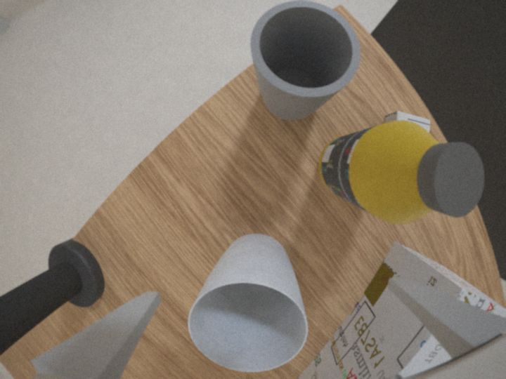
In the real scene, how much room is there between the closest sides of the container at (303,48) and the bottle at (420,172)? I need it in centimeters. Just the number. 2.9
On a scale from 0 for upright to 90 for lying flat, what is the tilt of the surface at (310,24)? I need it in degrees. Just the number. 1
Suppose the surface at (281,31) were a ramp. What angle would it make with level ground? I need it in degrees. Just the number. 89
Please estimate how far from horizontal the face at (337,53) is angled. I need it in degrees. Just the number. 89
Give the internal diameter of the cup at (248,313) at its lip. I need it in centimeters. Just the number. 7.4
